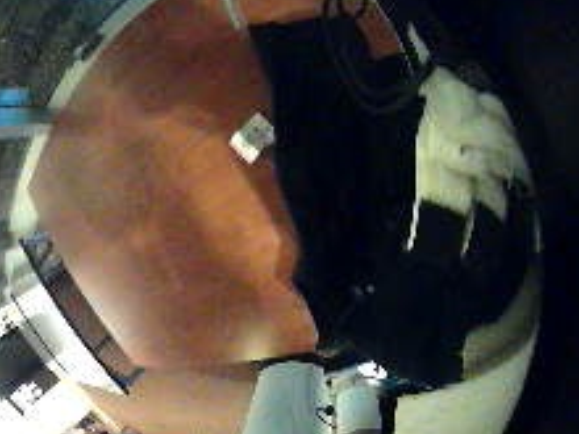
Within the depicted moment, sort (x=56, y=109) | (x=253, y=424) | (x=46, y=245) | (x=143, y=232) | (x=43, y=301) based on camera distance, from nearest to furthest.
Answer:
(x=143, y=232) → (x=43, y=301) → (x=56, y=109) → (x=253, y=424) → (x=46, y=245)

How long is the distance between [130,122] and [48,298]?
28.39 inches

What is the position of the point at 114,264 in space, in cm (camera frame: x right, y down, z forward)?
(-31.2, 7.6, 25.5)

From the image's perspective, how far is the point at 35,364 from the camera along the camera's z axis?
0.90 m

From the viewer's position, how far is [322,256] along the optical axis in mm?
251

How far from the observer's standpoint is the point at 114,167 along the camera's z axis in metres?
0.22

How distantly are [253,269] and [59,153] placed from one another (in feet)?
1.43

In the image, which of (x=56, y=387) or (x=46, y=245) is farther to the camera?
(x=56, y=387)

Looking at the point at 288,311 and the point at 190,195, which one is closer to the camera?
the point at 190,195

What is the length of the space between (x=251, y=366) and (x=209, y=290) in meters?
1.40

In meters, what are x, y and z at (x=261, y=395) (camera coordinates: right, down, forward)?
(-0.048, 1.008, 0.868)

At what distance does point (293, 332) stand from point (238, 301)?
101mm

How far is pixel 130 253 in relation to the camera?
0.25 metres

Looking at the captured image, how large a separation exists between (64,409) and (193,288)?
7795 mm

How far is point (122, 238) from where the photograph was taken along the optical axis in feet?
0.81

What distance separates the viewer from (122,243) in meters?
0.25

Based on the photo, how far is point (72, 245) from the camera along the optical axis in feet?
0.80

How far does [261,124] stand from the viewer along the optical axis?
8.97 inches

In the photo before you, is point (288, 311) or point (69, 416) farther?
point (69, 416)

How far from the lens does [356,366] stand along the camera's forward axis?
1.156ft

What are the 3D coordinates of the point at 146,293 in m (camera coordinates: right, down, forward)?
(-0.247, 0.133, 0.267)

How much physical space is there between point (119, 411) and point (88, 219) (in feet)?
16.98

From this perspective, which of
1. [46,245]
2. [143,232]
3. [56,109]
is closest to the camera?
[143,232]
